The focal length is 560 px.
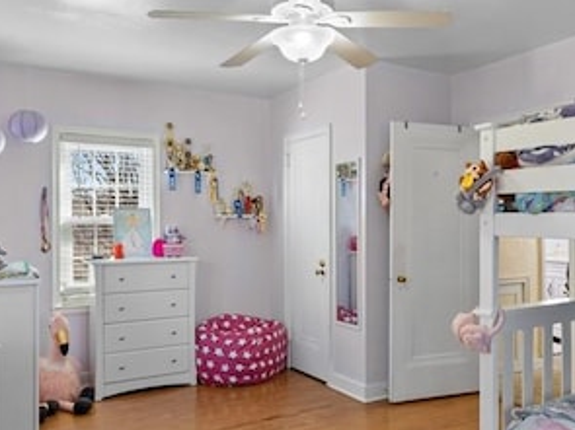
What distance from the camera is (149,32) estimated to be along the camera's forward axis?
12.1 ft

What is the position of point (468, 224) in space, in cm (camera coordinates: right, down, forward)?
(140, 8, 420)

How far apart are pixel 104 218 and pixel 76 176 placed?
413mm

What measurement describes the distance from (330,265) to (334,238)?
0.76 feet

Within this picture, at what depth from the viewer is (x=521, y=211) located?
84.5 inches

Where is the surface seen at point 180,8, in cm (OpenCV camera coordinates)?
(-59, -118, 330)

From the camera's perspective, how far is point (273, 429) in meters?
3.56

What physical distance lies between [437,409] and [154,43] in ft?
10.4

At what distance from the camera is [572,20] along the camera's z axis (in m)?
3.28

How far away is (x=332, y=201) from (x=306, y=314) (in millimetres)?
1061

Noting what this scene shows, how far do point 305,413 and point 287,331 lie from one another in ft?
4.47

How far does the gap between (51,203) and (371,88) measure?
2.69 m

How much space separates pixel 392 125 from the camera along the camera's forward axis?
4009 millimetres

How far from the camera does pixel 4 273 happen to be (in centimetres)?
311

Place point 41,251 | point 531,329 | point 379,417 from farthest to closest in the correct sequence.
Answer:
1. point 41,251
2. point 379,417
3. point 531,329

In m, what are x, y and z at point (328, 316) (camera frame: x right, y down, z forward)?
(0.35, 0.84, 4.59)

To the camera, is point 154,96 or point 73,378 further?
point 154,96

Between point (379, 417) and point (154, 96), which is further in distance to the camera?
point (154, 96)

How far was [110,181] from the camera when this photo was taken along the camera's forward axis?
4952 millimetres

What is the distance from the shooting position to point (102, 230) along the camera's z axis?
492cm

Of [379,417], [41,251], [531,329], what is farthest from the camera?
[41,251]

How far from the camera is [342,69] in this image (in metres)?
4.39

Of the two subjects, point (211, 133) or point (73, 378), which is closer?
point (73, 378)
